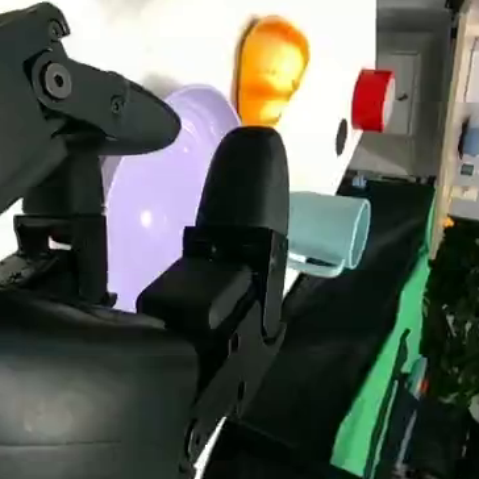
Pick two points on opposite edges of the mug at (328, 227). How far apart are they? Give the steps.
Real span ≈ 9.0 cm
Endpoints: (327, 277), (330, 197)
Span in the image = √((330 - 327)² + (277 - 197)²) = 80 px
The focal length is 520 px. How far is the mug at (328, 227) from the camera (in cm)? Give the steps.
Distance from the camera = focal length · real span / span in the image = 520 · 9.0 / 80 = 58.5 cm
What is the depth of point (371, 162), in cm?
220.8
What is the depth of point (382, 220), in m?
1.160
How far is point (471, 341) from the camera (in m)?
3.819
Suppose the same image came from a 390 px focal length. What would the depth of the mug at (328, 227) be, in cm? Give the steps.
Distance from the camera = focal length · real span / span in the image = 390 · 9.0 / 80 = 43.9 cm
